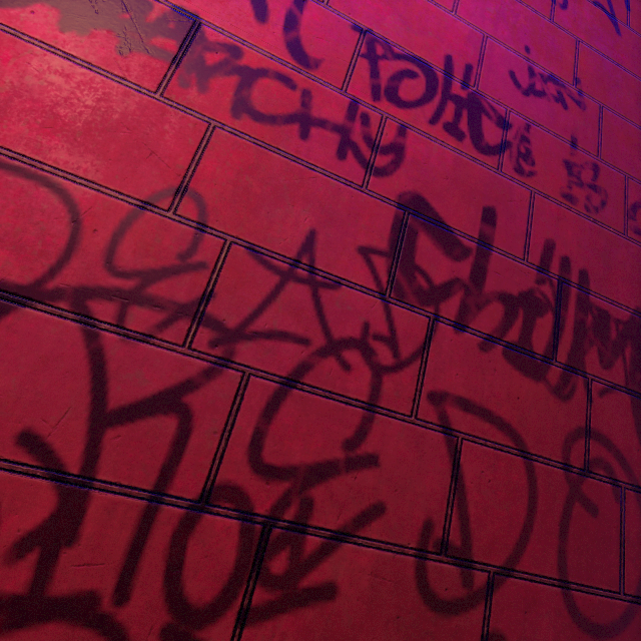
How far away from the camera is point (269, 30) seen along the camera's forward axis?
163cm

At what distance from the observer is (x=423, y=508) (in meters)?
1.35

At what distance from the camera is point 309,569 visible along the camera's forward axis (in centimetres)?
119

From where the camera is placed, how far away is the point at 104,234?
4.02ft

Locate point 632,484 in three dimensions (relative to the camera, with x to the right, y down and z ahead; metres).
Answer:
(1.63, 0.86, 1.68)

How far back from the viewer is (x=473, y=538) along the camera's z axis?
1381 millimetres

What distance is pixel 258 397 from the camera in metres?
1.26

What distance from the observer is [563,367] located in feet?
5.61

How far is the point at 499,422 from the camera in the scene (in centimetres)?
153

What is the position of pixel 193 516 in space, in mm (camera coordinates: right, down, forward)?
(-443, 685, 1121)

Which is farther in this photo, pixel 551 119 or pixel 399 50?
pixel 551 119

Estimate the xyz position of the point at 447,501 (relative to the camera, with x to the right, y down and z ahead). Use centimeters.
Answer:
(55, 78, 138)

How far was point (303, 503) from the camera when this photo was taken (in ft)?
4.02

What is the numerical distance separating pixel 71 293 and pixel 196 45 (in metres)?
1.28

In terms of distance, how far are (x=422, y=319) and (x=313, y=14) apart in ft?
5.72

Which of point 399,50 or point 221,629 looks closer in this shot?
point 221,629

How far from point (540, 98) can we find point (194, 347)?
2641 mm

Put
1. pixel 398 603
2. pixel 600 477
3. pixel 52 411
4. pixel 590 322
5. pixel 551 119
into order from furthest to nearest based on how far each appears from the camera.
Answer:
pixel 551 119, pixel 590 322, pixel 600 477, pixel 398 603, pixel 52 411

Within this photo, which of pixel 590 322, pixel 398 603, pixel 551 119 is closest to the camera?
pixel 398 603

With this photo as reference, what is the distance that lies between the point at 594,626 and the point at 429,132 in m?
2.54

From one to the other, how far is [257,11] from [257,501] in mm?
2291

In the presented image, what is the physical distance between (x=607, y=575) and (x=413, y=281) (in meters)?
1.67

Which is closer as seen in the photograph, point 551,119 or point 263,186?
point 263,186
